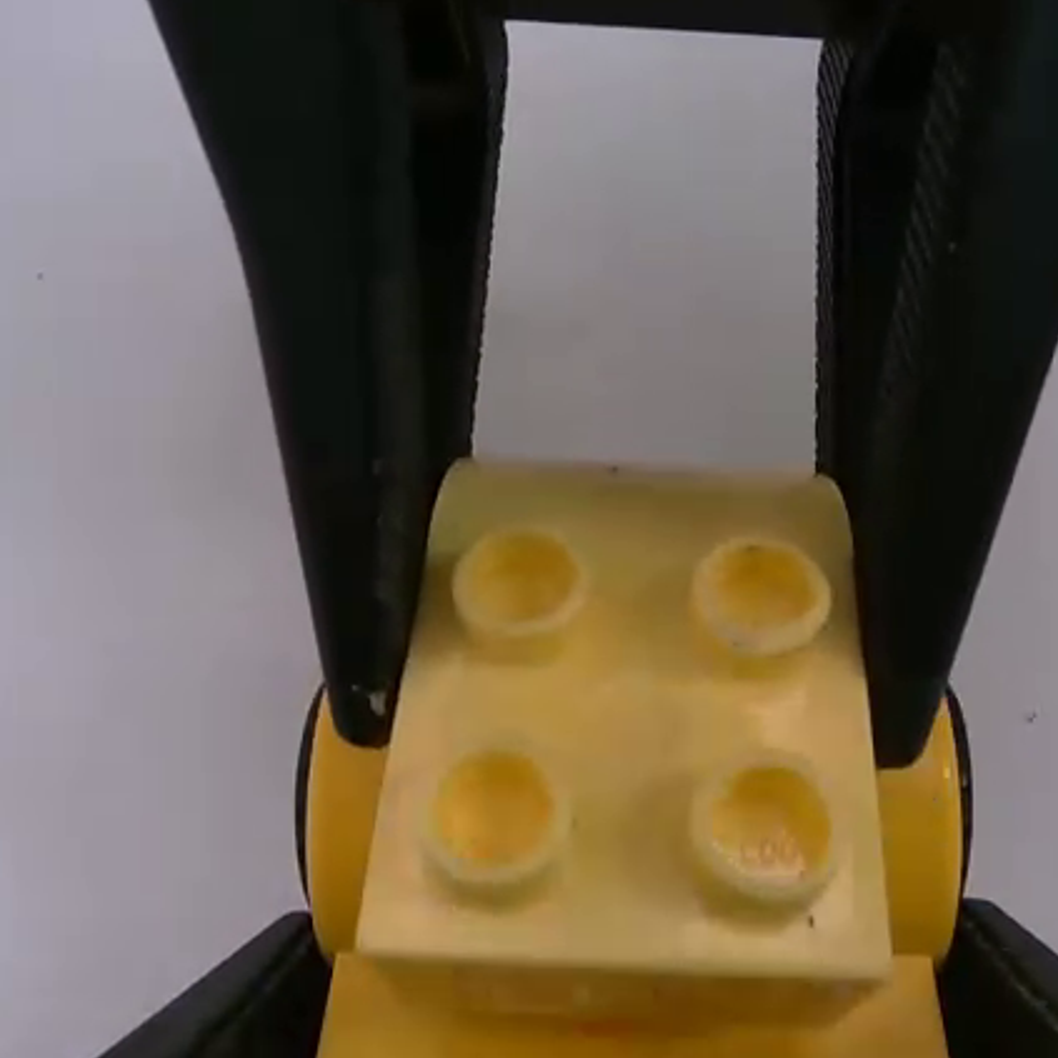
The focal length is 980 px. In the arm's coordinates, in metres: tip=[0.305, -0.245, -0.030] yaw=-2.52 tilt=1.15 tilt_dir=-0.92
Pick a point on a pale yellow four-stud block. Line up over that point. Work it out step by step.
Pale yellow four-stud block: pixel (629, 724)
Going straight down, the gripper lands at: (639, 961)
Error right in the picture ~ 0.001 m
Error up in the picture ~ 0.005 m
Picture right, in the arm's axes = (cos(yaw), sin(yaw)) = (cos(-2.52), sin(-2.52)) = (-0.813, -0.582)
Picture up, in the arm's axes = (-sin(yaw), cos(yaw)) = (0.582, -0.813)
Move = error right * picture right + error up * picture up = 0.001 * (-0.813, -0.582) + 0.005 * (0.582, -0.813) = (0.002, -0.005) m
Target = tip + move = (0.305, -0.245) + (0.002, -0.005) = (0.307, -0.250) m
Length of the move = sqrt(0.002**2 + (-0.005)**2) = 0.005 m
Lined up already (within 0.02 m)? 0.005 < 0.02, so yes
